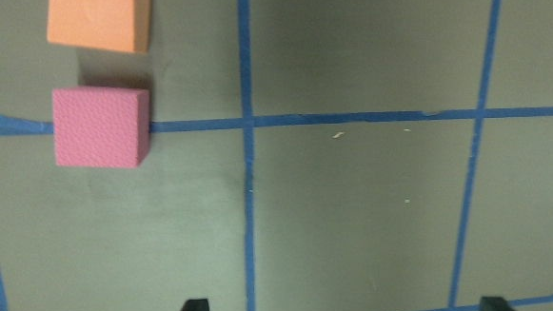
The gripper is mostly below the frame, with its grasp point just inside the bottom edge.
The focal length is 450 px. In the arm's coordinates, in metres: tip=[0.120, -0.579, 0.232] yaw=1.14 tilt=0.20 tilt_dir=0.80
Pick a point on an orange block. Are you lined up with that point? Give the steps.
Orange block: pixel (98, 3)
Where the gripper would land: (281, 167)
Offset right in the image ≈ -0.118 m
Offset up in the image ≈ 0.124 m
Image right, in the arm's axes = (cos(yaw), sin(yaw)) = (cos(1.14), sin(1.14)) = (0.418, 0.909)
Image up, in the arm's axes = (-sin(yaw), cos(yaw)) = (-0.909, 0.418)
Move = offset right × image right + offset up × image up = -0.118 × (0.418, 0.909) + 0.124 × (-0.909, 0.418) = (-0.162, -0.055) m
Target = tip + move = (0.120, -0.579) + (-0.162, -0.055) = (-0.042, -0.634) m
Distance to move = √((-0.162)² + (-0.055)²) = 0.171 m
Lined up (within 0.02 m)? 0.171 ≥ 0.02, so no
